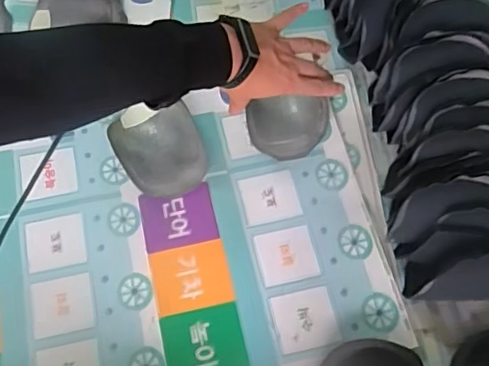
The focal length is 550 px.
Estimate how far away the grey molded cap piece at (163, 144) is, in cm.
68.6
